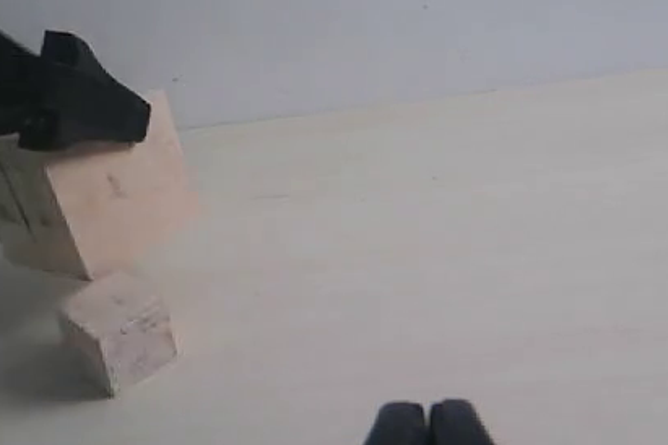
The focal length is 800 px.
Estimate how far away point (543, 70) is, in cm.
68.2
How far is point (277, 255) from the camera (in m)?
0.494
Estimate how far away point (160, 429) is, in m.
0.376
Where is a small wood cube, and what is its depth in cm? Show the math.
Position in the image: (117, 330)
Edges: (90, 286), (149, 375)
Apparent size = √((149 - 90)² + (375 - 286)²) = 107 px
True size ≈ 5.4 cm
Depth = focal length × true size / apparent size = 800 × 5.4 / 107 = 40.4 cm
